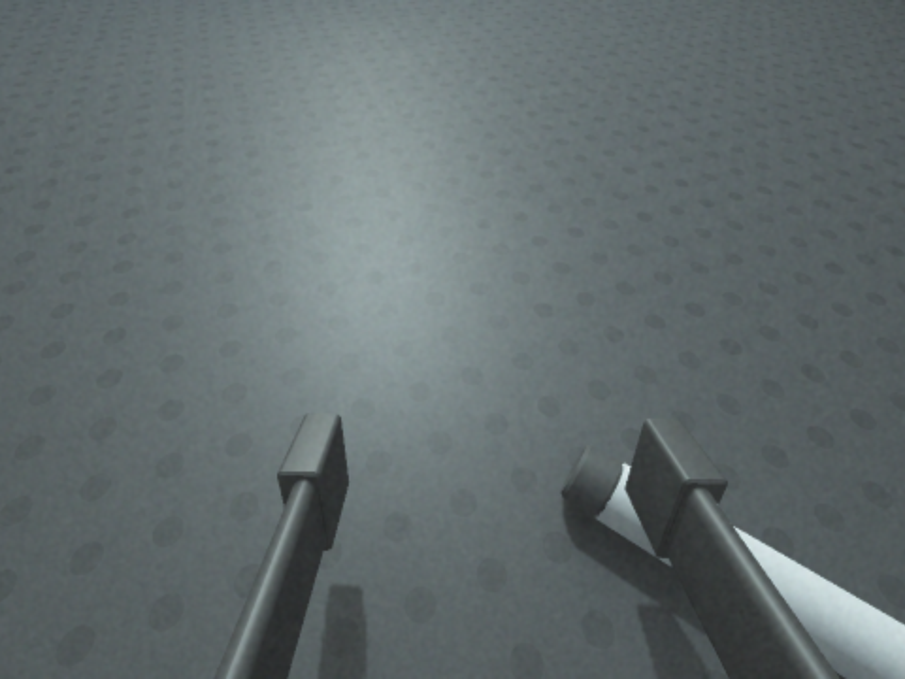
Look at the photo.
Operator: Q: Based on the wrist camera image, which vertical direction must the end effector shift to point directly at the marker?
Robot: down
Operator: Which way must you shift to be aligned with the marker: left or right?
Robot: right
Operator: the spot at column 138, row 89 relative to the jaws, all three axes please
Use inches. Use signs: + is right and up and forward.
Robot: [-8.2, 3.2, 9.4]
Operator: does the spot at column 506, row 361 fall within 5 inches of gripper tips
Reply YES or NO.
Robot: YES
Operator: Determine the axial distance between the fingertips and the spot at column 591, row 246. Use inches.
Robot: 4.5
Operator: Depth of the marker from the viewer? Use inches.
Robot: 3.6
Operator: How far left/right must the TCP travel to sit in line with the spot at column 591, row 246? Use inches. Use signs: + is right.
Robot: 2.1
